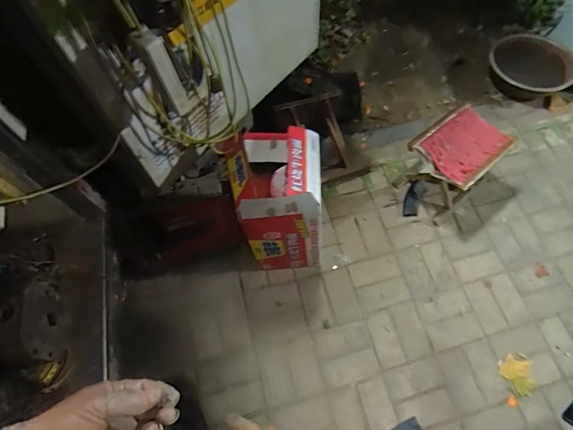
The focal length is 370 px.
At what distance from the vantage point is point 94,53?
2.568ft

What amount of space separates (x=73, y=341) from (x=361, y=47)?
179.9cm

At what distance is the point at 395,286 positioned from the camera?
1.352 metres

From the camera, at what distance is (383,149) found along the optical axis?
65.04 inches

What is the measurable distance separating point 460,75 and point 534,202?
774 mm

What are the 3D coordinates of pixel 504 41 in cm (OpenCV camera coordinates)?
(112.4, -89.5, 180.5)

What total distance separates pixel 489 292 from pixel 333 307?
23.07 inches

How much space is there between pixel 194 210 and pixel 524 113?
1.588 m

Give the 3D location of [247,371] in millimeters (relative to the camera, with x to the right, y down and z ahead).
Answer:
(-125, 522, 1258)

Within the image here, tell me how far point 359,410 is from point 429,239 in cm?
67.3

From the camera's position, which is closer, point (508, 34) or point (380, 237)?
point (380, 237)

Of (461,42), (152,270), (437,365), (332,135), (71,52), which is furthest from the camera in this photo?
(461,42)

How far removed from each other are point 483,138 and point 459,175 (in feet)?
0.578

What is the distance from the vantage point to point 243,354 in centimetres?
128.5

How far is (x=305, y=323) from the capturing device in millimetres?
1319

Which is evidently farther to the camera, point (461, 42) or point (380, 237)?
point (461, 42)

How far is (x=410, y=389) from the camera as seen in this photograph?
46.66 inches

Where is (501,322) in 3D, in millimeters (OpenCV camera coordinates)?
(769, 386, 1253)

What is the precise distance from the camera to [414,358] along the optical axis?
48.54 inches

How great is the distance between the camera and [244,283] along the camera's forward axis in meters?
1.397

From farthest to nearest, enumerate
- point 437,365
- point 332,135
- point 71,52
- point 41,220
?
point 332,135, point 437,365, point 41,220, point 71,52

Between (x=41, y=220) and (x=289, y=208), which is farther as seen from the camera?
(x=41, y=220)

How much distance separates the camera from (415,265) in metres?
1.376
